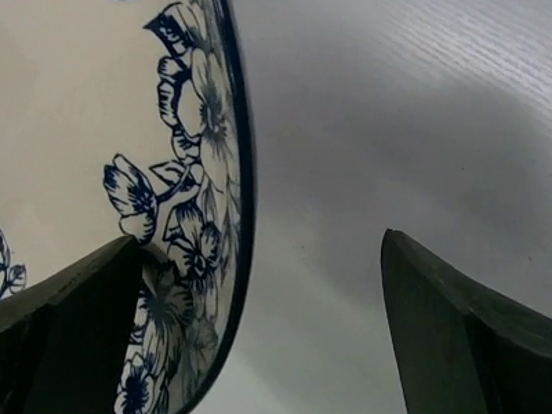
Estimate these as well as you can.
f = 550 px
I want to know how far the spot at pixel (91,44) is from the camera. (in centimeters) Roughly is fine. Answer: Somewhere near 13 centimeters.
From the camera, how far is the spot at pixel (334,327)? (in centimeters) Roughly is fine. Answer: That's 30 centimeters.
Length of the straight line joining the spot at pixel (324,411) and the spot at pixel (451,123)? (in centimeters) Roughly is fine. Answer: ~17 centimeters
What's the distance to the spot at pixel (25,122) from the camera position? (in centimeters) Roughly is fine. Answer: I'd say 16 centimeters.
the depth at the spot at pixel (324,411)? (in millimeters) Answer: Roughly 304 millimeters from the viewpoint.
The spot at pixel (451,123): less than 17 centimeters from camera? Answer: nope
